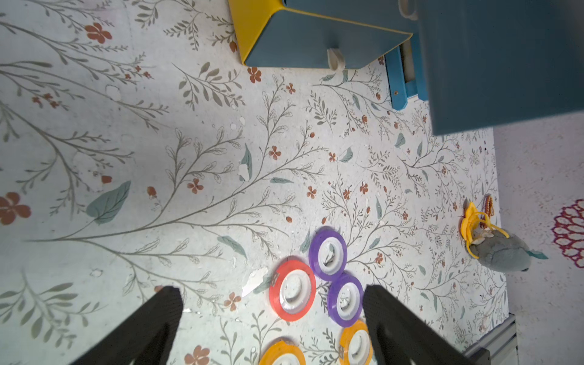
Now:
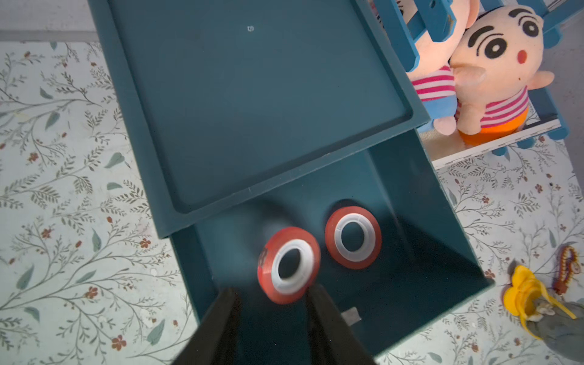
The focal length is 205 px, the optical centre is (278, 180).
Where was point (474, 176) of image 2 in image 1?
hidden
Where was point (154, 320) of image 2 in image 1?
[106, 183]
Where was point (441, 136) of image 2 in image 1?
hidden
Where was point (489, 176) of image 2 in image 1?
hidden
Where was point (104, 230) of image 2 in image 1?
out of view
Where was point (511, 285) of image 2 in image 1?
[464, 216]
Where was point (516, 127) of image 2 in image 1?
hidden
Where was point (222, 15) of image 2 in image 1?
out of view
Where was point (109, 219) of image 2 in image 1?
out of view
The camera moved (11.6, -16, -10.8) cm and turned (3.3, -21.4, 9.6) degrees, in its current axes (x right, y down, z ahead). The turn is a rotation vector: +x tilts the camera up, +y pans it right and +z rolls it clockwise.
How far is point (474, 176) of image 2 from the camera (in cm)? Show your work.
Match in image 1: hidden, so can't triangulate
Depth ≈ 38.9 cm
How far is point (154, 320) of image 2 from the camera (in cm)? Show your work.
Match in image 1: (106, 183)
Lens distortion: small, but non-square pixels can throw off triangulation
Depth ≈ 29.1 cm
